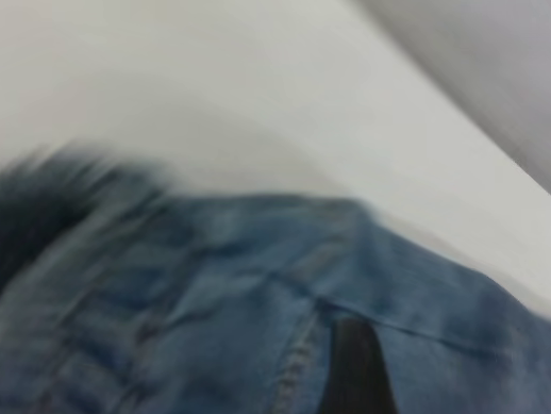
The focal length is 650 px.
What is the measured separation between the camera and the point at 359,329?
12.0cm

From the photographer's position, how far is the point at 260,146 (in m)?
0.231

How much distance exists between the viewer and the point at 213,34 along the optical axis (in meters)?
0.232

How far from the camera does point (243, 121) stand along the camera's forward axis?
0.752 ft

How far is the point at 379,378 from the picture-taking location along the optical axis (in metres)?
0.102

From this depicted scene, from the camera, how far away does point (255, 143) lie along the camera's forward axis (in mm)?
230

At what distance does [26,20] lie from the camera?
0.643 ft

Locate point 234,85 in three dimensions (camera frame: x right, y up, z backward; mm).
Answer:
(-15, 43, -231)

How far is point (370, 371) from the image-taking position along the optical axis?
0.103m

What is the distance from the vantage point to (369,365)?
0.105m

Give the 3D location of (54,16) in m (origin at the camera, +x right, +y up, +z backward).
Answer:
(-0.068, 0.059, -0.201)
